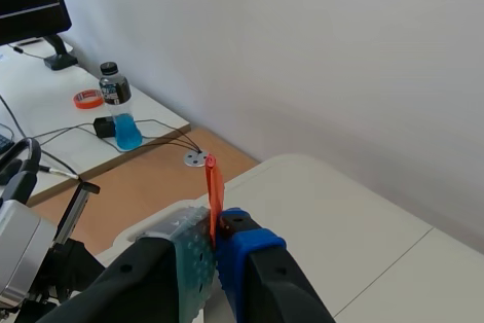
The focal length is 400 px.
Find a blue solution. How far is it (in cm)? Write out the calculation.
Position in the image: (128, 136)
Opposite edges: (121, 114), (132, 148)
Size in the image = sqrt((132 - 121)^2 + (148 - 114)^2) = 36 px
Physical size ≈ 9.2 cm
Depth = focal length * physical size / size in the image = 400 * 9.2 / 36 = 102.2 cm
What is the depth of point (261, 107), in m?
0.921
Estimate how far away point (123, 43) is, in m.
1.272
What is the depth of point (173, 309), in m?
0.103
